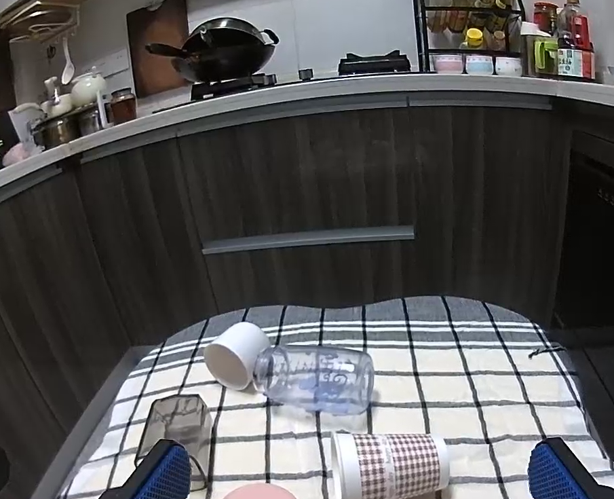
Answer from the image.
How much distance lies between the checked paper cup at pixel (394, 472) and the spot at pixel (209, 459), point to point? [cm] Roughly is fine. 20 cm
Which is nearer in depth, the checked paper cup at pixel (394, 472) or the spot at pixel (369, 400)? The checked paper cup at pixel (394, 472)
Could you estimate how far the spot at pixel (499, 37) is from the camera? [cm] Roughly is fine. 110 cm
Of the spot at pixel (323, 468) and the spot at pixel (348, 300), which lies nearer to the camera? The spot at pixel (323, 468)
Could you estimate how far the spot at pixel (486, 315) is from the camera? [cm] Roughly is fine. 55 cm
the depth at the spot at pixel (366, 403)? [cm] Roughly is fine. 40 cm
what is distance of the spot at pixel (209, 459) to the camera
[cm] Roughly is fine. 38 cm
